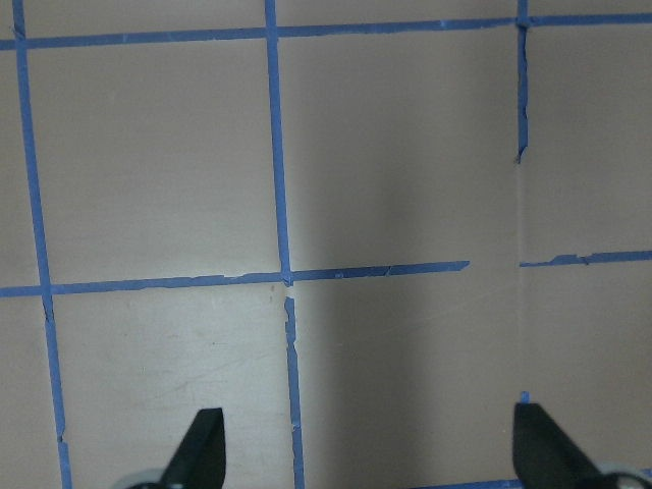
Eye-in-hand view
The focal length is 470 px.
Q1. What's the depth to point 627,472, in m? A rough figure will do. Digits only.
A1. 0.51

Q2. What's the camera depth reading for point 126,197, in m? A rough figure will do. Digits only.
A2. 0.47

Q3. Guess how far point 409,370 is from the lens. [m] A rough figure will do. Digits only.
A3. 0.49

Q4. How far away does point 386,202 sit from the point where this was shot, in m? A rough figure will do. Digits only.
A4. 0.48

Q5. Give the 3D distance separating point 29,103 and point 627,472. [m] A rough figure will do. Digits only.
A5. 0.73

